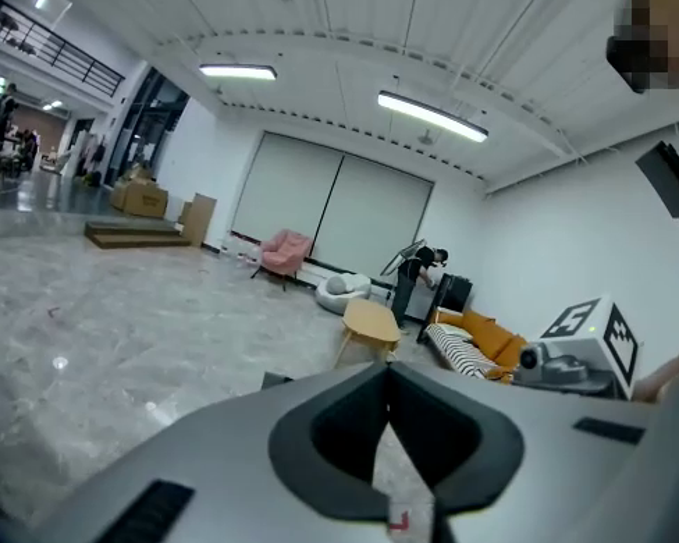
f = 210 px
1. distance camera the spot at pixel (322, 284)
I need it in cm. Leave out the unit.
337.9
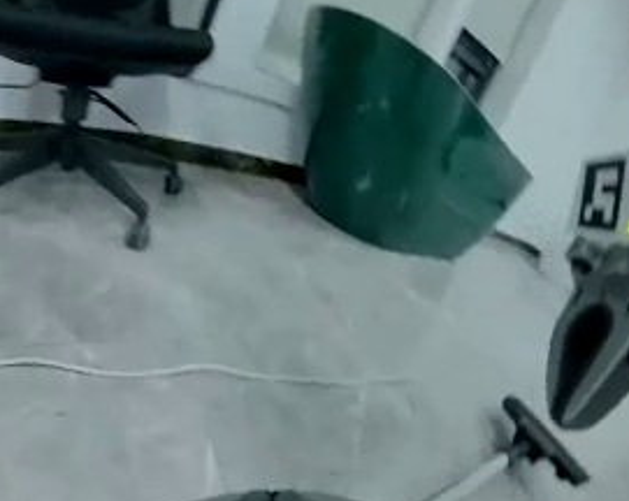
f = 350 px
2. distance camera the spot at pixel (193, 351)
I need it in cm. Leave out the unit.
53.8
